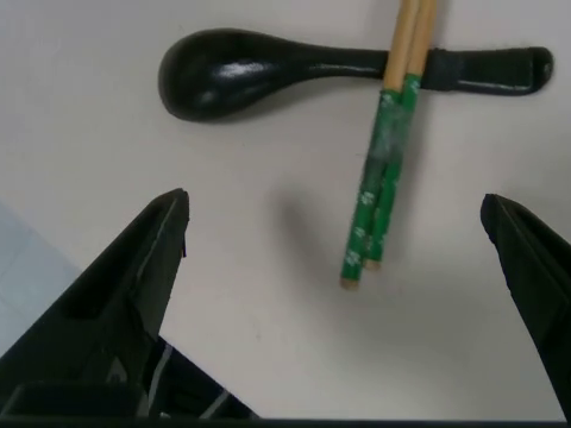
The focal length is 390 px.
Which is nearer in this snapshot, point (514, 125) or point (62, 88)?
point (514, 125)

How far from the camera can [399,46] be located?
16.7 cm

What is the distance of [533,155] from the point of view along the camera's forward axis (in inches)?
7.39

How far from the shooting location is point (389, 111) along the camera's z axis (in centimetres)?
16.7

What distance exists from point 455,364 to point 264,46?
17.8 centimetres

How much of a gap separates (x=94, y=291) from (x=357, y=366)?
0.481ft

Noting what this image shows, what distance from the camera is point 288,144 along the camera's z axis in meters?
0.205

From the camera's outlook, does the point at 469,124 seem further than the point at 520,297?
Yes

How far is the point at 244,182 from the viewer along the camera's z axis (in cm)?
20.7

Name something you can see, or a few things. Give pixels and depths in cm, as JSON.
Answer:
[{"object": "spoon", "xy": [322, 74], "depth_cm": 18.1}]

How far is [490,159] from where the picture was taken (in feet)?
0.628

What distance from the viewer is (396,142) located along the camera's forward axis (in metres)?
0.165

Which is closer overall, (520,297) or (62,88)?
(520,297)

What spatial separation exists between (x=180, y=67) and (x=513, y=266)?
15.9cm

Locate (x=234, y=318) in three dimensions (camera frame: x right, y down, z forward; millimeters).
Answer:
(-26, 54, 202)

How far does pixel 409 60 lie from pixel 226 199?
0.365 ft

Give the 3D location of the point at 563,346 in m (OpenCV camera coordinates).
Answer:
(0.061, 0.029, 0.082)

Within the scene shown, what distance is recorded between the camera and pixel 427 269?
193 mm
